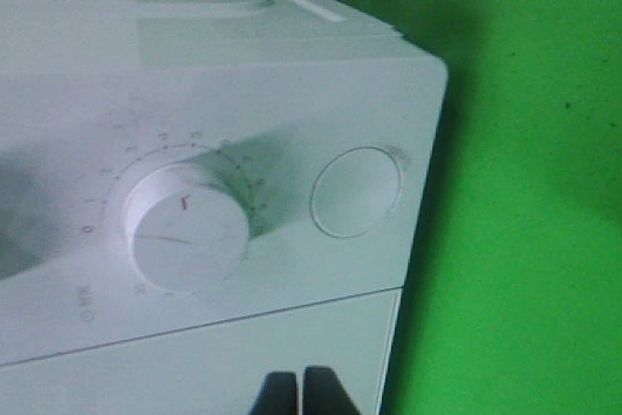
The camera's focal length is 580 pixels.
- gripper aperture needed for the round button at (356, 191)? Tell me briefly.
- The round button at (356, 191) is approximately 35 mm in width.
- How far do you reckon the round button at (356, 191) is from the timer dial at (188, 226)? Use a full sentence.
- A straight line from the round button at (356, 191) to the timer dial at (188, 226) would be 64 mm long.
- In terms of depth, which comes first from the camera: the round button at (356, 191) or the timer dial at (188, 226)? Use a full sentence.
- Comparing how far the round button at (356, 191) and the timer dial at (188, 226) are from the camera, the nearer is the timer dial.
